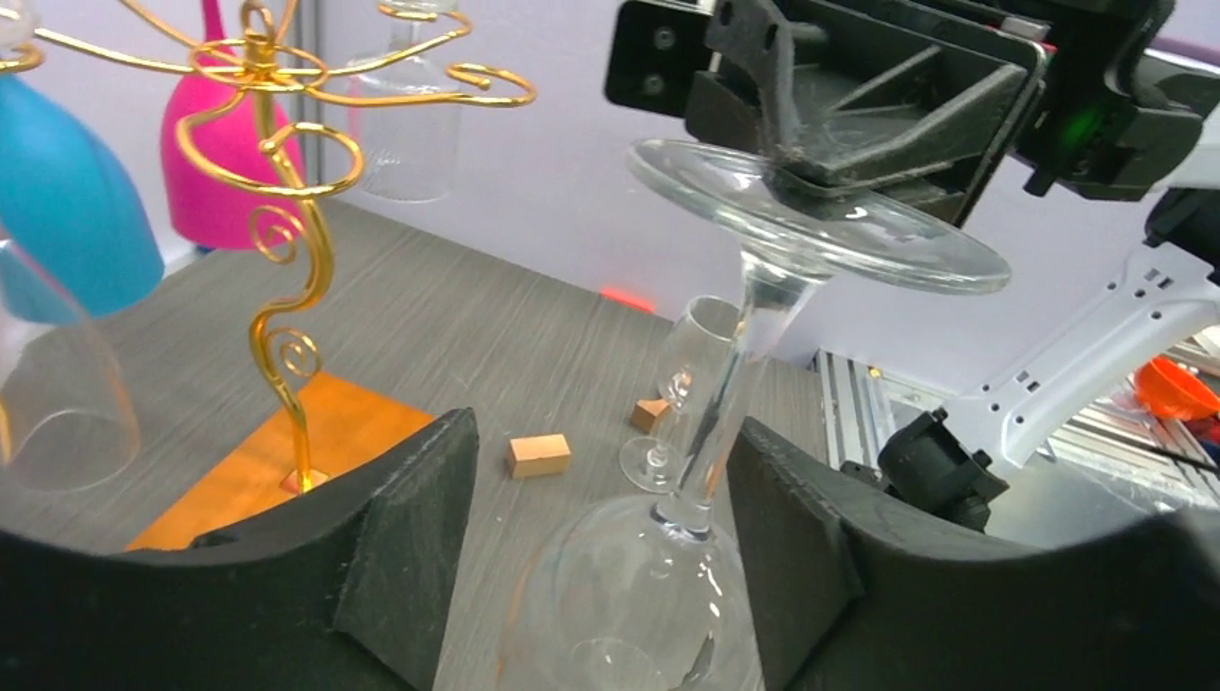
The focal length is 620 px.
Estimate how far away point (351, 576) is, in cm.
7.8
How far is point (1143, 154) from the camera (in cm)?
24.8
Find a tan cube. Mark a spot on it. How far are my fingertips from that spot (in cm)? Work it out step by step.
Where the fingertips would meet: pixel (596, 424), depth ≈ 14.9 cm
Tan cube: pixel (540, 454), depth ≈ 53.7 cm
Ahead = object depth − fingertip depth = 53.7 − 14.9 = 38.8 cm
Right of the fingertips ≈ -5.7 cm
Down from the fingertips ≈ 7.4 cm
Straight-line distance = √(ahead² + right² + down²) = √(38.8² + (-5.7)² + 7.4²) = 39.9 cm
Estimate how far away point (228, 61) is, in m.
0.28
